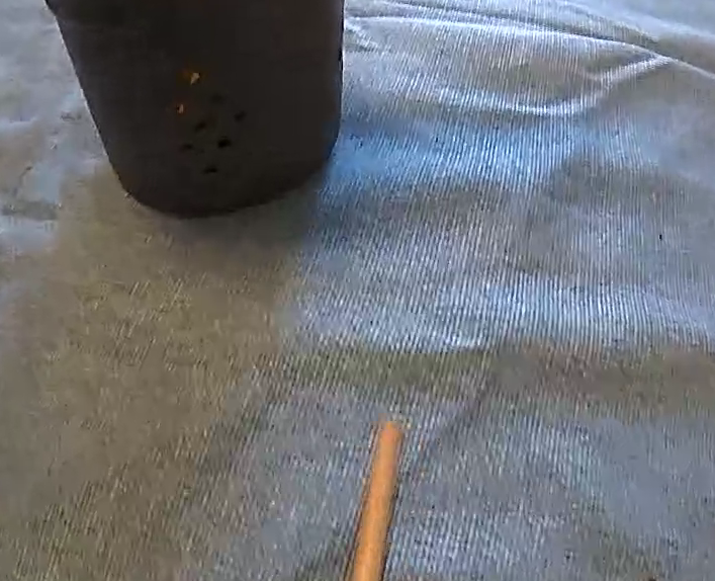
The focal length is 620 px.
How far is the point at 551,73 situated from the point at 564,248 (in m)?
0.091

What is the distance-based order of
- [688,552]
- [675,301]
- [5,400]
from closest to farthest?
[688,552] → [5,400] → [675,301]

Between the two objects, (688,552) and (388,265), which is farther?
(388,265)

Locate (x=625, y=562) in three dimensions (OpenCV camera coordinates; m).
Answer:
(0.062, 0.058, 0.121)

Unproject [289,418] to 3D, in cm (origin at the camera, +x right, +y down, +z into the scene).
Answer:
(-1.6, 3.0, 14.2)

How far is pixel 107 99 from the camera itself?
0.491 feet

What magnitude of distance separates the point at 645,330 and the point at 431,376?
6.2 centimetres

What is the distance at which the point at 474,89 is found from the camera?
0.712ft

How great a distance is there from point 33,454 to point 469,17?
0.767ft

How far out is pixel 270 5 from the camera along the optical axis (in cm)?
13.1

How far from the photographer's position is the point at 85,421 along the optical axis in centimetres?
14.1

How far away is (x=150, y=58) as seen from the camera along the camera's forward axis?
0.134 meters

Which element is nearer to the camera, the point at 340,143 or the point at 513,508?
the point at 513,508

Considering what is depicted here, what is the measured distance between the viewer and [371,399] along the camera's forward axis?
5.70 inches

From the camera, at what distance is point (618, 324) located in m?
0.158

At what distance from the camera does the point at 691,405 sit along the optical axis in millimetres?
145

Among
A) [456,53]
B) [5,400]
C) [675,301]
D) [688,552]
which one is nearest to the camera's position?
[688,552]

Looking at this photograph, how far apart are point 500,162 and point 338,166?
51mm

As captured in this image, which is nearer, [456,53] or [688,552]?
[688,552]

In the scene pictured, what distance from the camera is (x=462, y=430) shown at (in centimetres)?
14.1

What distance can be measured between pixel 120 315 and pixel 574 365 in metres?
0.119

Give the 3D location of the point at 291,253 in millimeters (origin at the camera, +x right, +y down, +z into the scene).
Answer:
(-18, -10, 171)
